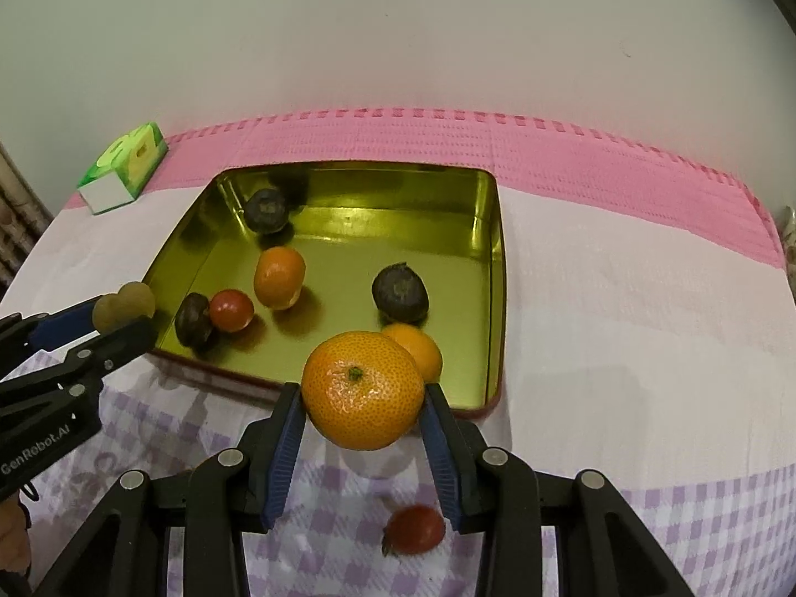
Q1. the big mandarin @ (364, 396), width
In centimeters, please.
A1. 3.9 centimeters

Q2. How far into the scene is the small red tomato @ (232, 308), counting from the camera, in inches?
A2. 8.5 inches

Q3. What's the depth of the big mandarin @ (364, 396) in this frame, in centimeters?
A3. 10.0 centimeters

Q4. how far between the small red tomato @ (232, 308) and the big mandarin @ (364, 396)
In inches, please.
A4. 5.8 inches

